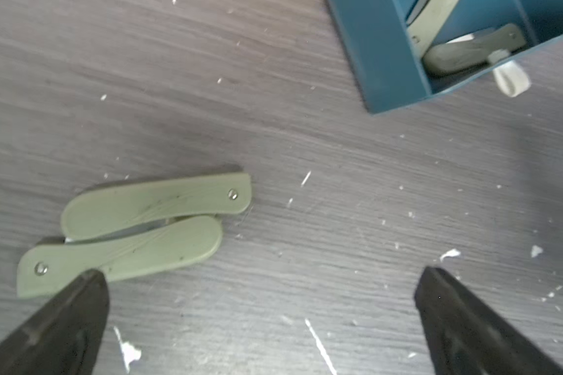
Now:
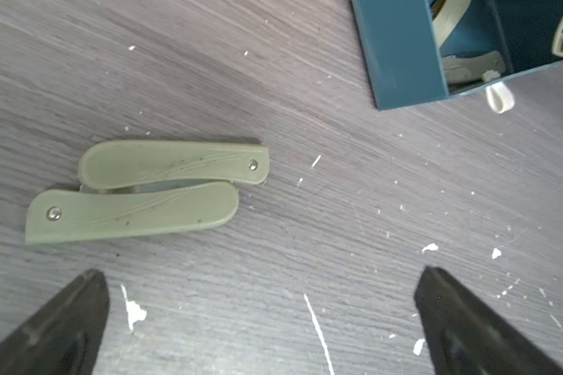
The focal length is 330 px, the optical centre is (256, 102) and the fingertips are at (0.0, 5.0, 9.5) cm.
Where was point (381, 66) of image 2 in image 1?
[365, 68]
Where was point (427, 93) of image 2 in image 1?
[410, 94]
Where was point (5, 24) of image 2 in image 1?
out of view
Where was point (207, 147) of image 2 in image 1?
[184, 183]
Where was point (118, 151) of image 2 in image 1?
[96, 200]
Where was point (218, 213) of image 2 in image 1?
[201, 248]
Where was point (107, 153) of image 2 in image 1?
[86, 204]
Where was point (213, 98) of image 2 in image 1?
[189, 132]
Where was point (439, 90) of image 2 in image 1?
[420, 89]
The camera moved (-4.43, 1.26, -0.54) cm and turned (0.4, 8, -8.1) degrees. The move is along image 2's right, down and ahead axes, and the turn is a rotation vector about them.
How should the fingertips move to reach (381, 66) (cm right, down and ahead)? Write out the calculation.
Match in image 1: (365, 68)
Lens distortion: small
Corrected for the turn = (365, 68) rotated by (-0.4, -8, 8.1) degrees = (319, 83)
Disparity in x = 319 - 381 = -62 px
Pixels from centre = 319 - 256 = 63 px
Depth = (focal length × move right - pixels from centre × move ahead) / disparity = (330 × (-4.43) - 63 × (-0.54)) / (-62) = (-1461.9 - (-34.02)) / (-62) = -1427.88 / (-62) = 23.0 cm
Right of the camera = (x - centre x) × depth / focal length = (381 - 256) × 23.0 / 330 = 8.7 cm
Down from the camera = (y - centre y) × depth / focal length = (66 - 102) × 23.0 / 330 = -2.5 cm
From the fingertips = (right, down, depth) - fingertips = (8.7, -2.5, 23.0) - (0.0, 5.0, 9.5) = (8.7, -7.5, 13.5) cm
Is that point where the fingertips would close? no
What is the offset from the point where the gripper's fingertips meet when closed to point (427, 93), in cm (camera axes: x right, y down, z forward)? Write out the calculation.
Match in image 1: (410, 94)
Lens distortion: small
Corrected for the turn = (410, 94) rotated by (-0.4, -8, 8.1) degrees = (357, 114)
Disparity in x = 357 - 427 = -70 px
Pixels from centre = 357 - 256 = 101 px
Depth = (focal length × move right - pixels from centre × move ahead) / disparity = (330 × (-4.43) - 101 × (-0.54)) / (-70) = (-1461.9 - (-54.54)) / (-70) = -1407.36 / (-70) = 20.1 cm
Right of the camera = (x - centre x) × depth / focal length = (427 - 256) × 20.1 / 330 = 10.4 cm
Down from the camera = (y - centre y) × depth / focal length = (93 - 102) × 20.1 / 330 = -0.5 cm
From the fingertips = (right, down, depth) - fingertips = (10.4, -0.5, 20.1) - (0.0, 5.0, 9.5) = (10.4, -5.5, 10.6) cm
Is that point where the fingertips would close? no
